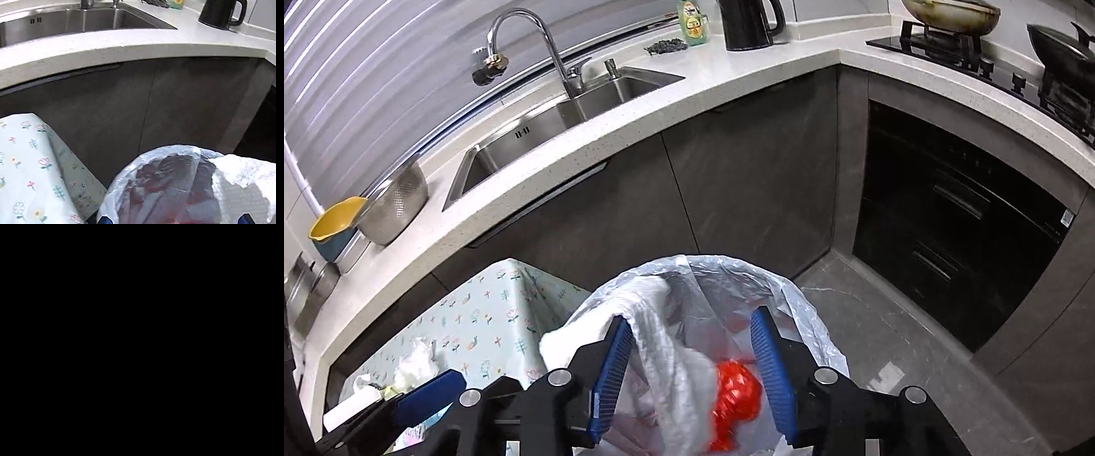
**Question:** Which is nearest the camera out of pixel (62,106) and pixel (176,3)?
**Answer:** pixel (62,106)

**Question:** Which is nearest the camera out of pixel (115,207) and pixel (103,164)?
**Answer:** pixel (115,207)

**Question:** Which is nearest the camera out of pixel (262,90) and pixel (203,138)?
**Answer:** pixel (262,90)

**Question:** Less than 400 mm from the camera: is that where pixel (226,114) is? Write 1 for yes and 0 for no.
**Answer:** 0

